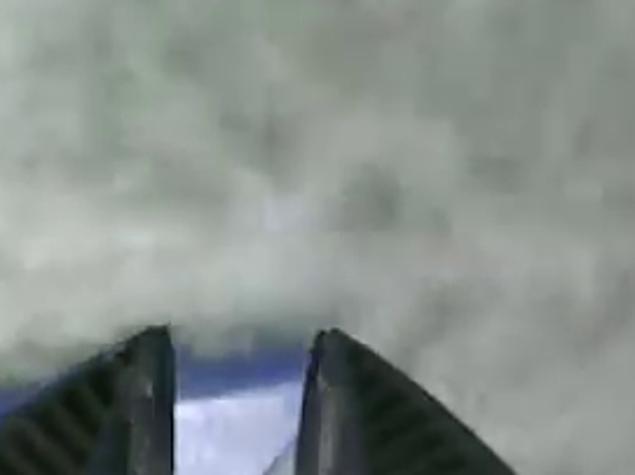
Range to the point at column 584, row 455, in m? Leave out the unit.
0.153
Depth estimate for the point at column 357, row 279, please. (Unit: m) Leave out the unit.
0.143
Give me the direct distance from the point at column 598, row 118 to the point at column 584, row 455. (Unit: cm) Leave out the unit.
4.9
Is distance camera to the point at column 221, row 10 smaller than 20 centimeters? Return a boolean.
True
